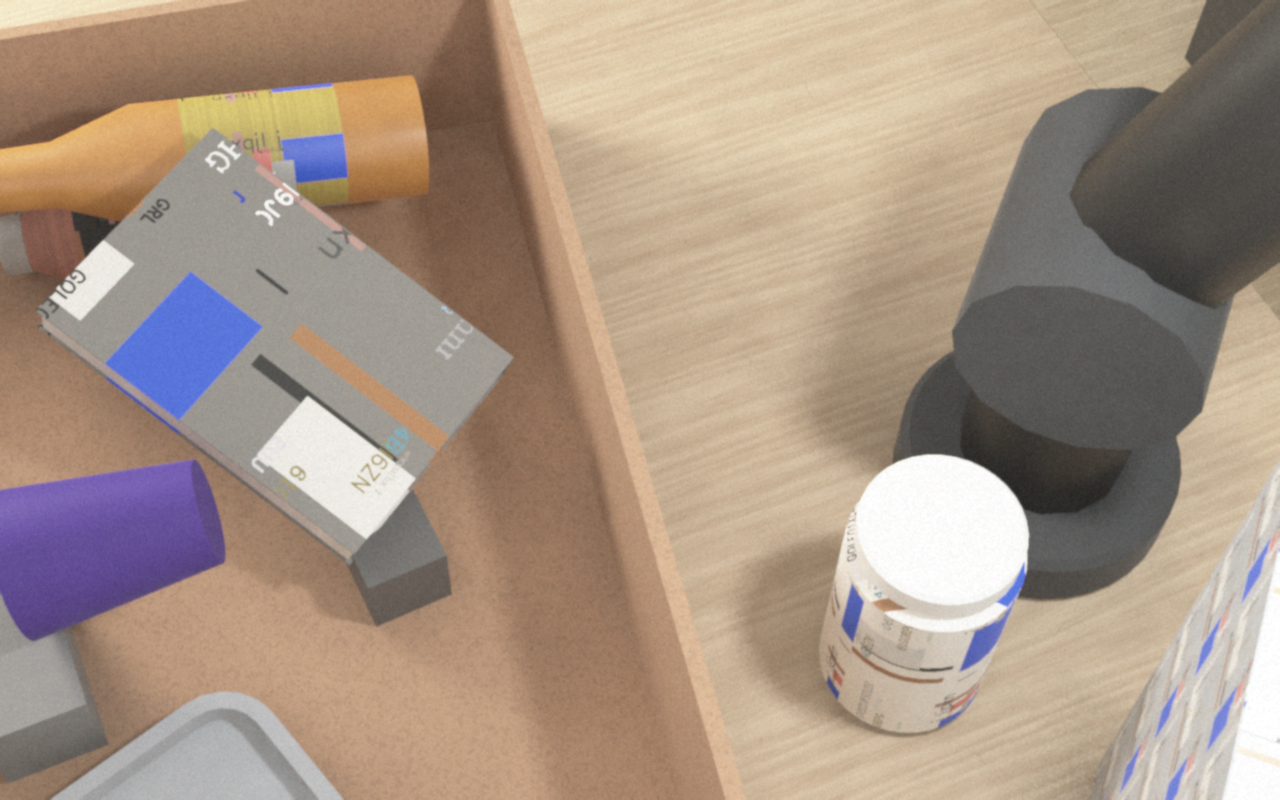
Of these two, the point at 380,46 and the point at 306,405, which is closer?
the point at 306,405

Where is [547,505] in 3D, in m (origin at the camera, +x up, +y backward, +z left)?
(-0.051, -0.894, 0.045)

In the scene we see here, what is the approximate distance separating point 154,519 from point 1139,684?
1.465 ft

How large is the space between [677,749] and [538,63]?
0.439 meters

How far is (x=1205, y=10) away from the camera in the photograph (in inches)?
73.61

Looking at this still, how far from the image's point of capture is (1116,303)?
27.51 inches

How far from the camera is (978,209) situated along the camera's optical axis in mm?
1005

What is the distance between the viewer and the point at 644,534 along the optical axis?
30.10 inches

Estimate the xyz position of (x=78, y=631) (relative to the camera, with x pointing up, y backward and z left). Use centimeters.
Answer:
(-10.6, -85.1, 25.8)

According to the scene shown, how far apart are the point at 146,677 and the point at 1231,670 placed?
19.25 inches

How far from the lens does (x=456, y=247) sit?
97.9 cm

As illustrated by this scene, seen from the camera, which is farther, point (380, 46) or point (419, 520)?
point (380, 46)

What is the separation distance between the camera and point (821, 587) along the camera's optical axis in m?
0.876

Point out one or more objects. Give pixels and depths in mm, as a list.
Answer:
- book (275, 343): 836 mm
- block (401, 564): 831 mm

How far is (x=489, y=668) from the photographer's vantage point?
0.846 meters

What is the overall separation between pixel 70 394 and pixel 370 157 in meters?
0.192

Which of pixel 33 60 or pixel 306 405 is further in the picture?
pixel 33 60

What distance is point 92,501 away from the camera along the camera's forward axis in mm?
764
